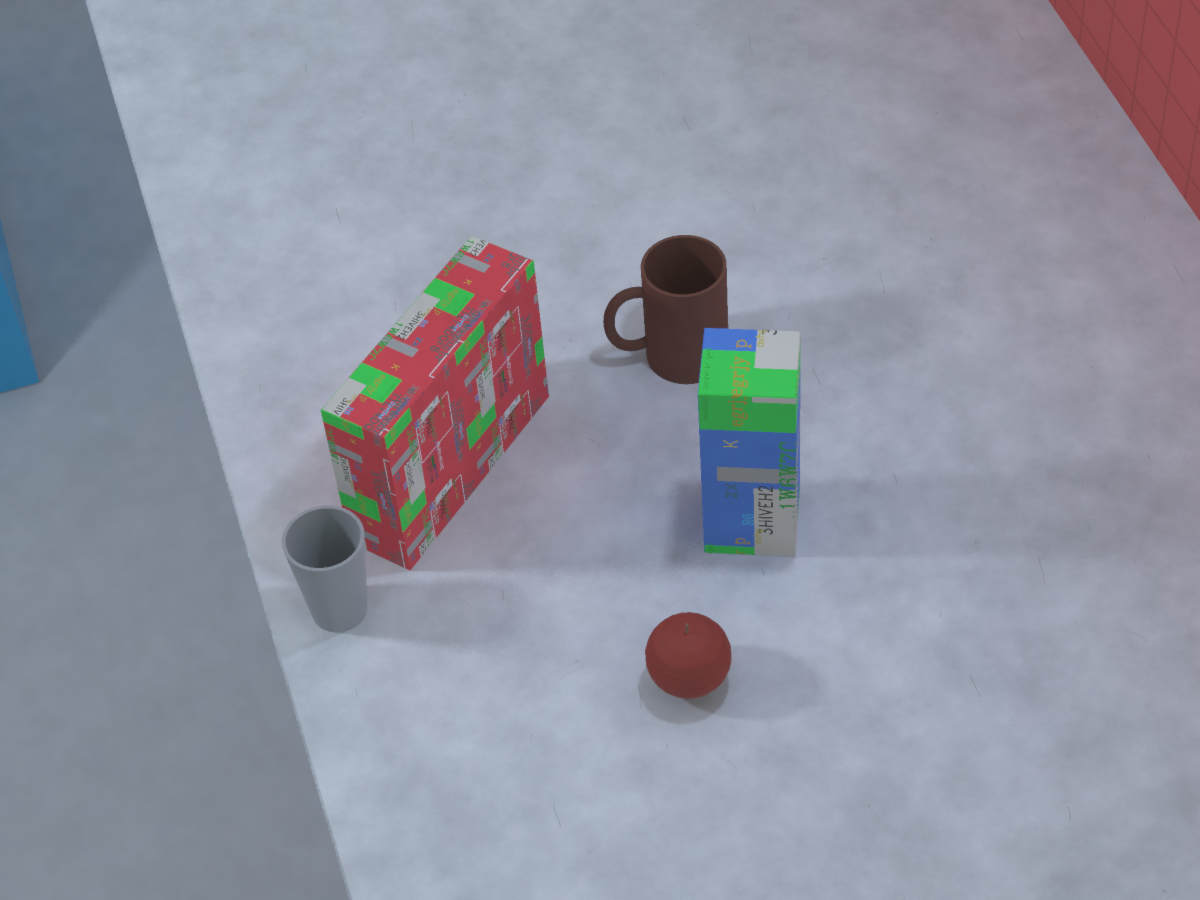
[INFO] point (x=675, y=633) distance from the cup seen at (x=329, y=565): 0.30 m
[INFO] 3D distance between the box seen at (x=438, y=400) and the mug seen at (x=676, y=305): 0.24 m
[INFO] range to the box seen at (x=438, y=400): 2.00 m
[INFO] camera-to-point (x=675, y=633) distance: 1.94 m
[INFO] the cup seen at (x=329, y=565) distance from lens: 2.04 m
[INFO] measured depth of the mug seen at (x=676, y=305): 2.11 m
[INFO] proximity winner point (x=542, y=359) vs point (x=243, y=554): point (x=542, y=359)
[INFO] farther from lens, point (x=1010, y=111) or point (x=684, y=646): point (x=1010, y=111)
